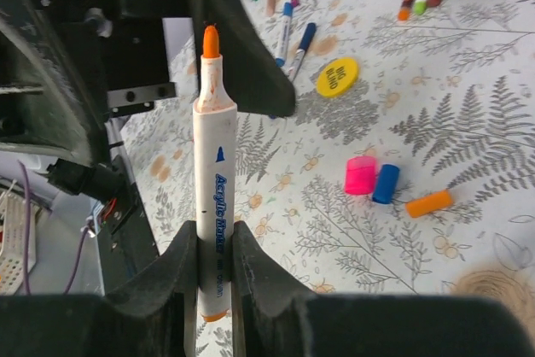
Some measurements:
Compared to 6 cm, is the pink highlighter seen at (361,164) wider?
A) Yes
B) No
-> B
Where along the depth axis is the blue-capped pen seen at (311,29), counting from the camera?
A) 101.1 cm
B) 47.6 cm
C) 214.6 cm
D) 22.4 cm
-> B
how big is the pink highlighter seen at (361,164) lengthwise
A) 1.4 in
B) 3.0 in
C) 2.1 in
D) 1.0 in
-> A
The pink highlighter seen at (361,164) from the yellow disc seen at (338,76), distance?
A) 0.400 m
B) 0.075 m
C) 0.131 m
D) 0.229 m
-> C
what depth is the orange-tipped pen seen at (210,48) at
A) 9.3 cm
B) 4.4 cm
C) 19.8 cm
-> A
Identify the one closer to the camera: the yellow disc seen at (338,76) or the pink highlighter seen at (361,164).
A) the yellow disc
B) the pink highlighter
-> B
